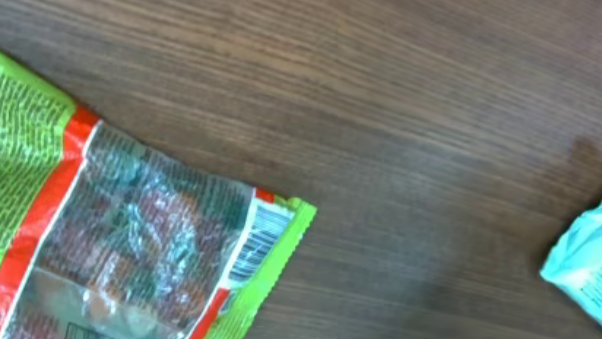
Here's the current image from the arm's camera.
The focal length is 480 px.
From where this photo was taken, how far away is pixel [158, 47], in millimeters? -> 186 mm
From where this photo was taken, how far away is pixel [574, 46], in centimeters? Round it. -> 25 cm
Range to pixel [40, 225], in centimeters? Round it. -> 15 cm
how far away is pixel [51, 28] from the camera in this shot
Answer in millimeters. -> 172 mm
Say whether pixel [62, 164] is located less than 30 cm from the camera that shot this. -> yes
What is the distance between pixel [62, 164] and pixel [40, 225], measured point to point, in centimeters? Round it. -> 2 cm
